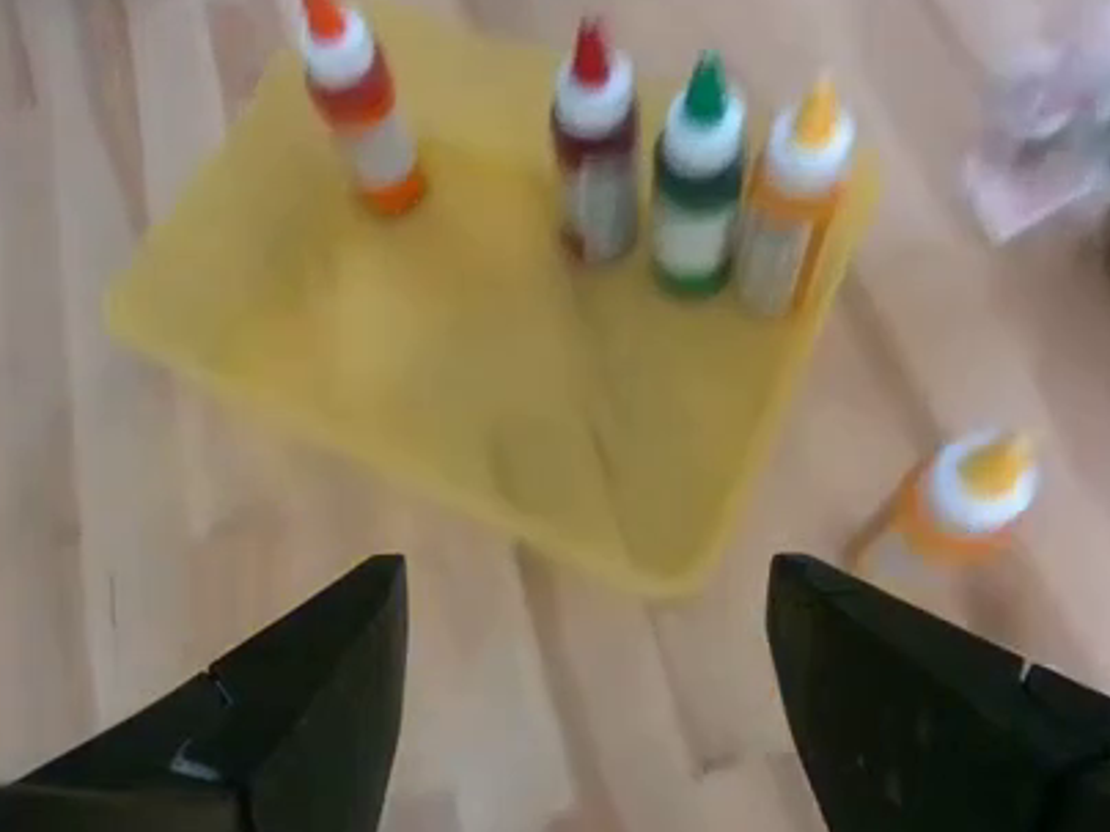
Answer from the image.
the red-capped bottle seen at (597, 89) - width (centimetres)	3
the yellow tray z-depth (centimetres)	38
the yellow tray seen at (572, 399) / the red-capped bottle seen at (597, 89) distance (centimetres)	12
